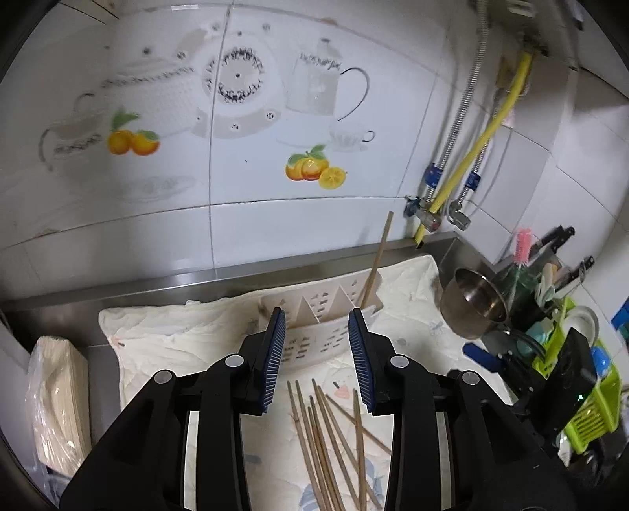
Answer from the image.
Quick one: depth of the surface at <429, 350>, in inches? 17.2 inches
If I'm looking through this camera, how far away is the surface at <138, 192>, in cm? 22.3 centimeters
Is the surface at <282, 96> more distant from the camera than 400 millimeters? no
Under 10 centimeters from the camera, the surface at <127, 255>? no
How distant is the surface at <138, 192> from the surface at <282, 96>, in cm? 20.4 centimeters
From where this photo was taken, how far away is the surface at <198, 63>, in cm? 16.7 centimeters
